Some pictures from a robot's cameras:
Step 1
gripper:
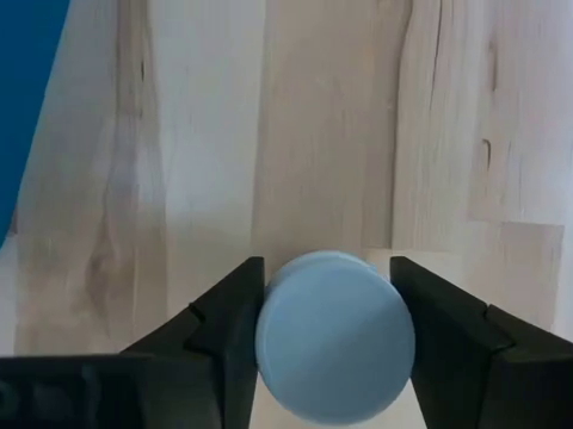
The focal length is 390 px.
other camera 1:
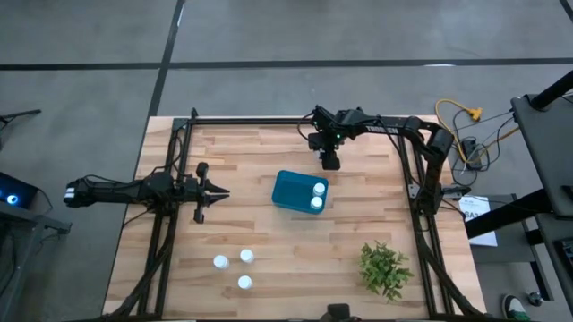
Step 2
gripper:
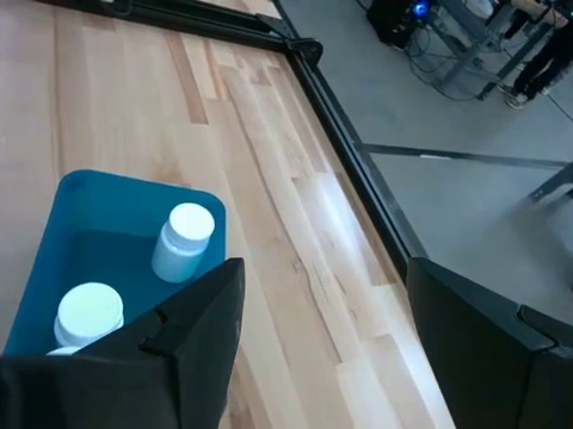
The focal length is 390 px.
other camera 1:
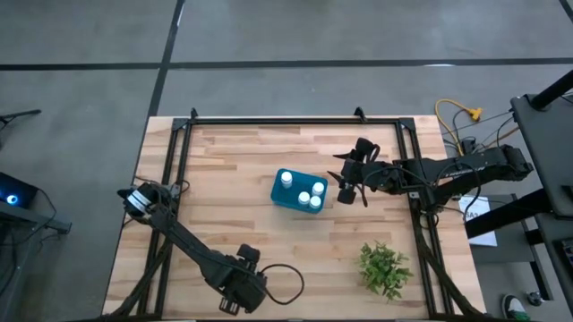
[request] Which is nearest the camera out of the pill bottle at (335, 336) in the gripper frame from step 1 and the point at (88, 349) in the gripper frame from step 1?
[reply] the pill bottle at (335, 336) in the gripper frame from step 1
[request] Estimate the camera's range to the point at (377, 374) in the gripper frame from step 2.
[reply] 37.9 centimetres
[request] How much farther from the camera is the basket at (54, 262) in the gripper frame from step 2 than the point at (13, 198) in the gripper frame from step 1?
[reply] 14.9 centimetres
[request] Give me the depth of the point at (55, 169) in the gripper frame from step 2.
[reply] 37.0 centimetres
